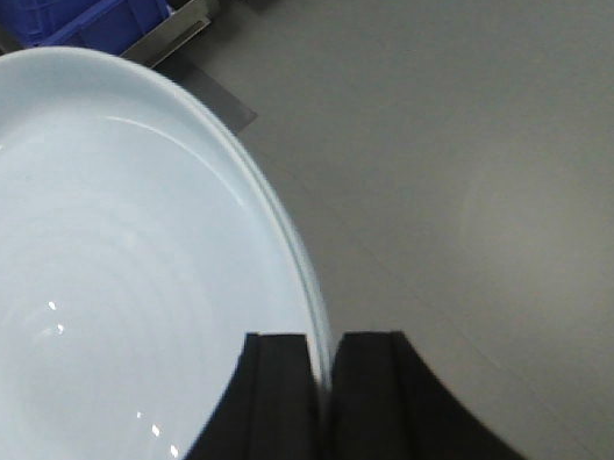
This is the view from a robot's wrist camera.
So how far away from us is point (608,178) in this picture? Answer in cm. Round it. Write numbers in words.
one hundred twenty-five centimetres

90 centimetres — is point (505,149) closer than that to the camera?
no

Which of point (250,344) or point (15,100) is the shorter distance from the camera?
point (250,344)

